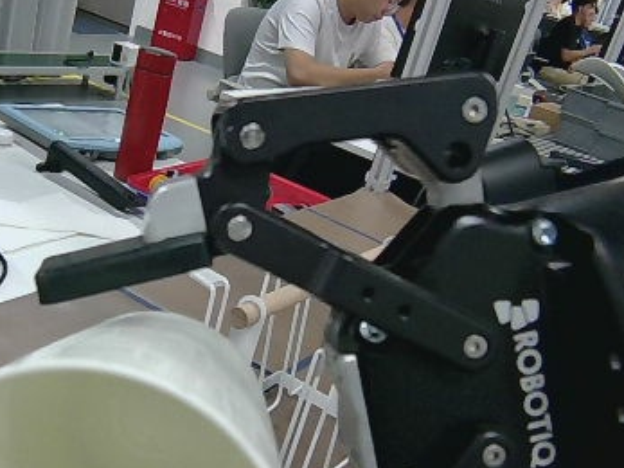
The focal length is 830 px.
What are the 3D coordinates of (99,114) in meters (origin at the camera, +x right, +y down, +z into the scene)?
(-0.411, -0.233, 1.593)

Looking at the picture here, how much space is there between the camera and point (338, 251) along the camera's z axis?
0.176 m

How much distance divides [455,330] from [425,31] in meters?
1.224

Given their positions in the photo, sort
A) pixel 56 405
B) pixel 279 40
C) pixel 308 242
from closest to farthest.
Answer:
pixel 308 242, pixel 56 405, pixel 279 40

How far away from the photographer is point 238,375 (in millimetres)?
192

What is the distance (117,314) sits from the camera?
31.51 inches

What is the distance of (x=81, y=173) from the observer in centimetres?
129.2

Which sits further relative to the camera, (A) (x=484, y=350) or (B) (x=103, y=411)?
(B) (x=103, y=411)

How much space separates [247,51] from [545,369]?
3.005 meters

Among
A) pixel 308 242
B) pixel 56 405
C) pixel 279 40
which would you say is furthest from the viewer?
pixel 279 40

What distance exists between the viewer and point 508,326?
0.625 ft

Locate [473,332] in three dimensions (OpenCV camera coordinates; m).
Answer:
(0.035, 0.021, 0.183)

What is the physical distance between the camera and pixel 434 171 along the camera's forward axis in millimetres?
187

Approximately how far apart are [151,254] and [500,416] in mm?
87

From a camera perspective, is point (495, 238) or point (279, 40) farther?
point (279, 40)

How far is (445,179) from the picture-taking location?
0.188 metres

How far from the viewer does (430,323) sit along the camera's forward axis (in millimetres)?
180

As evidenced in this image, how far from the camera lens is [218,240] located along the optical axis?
0.570 feet

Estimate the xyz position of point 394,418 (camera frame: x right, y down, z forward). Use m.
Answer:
(0.018, 0.041, 0.189)

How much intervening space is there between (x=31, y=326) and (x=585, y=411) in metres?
0.625

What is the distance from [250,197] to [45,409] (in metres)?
0.077

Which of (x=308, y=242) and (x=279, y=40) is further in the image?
(x=279, y=40)
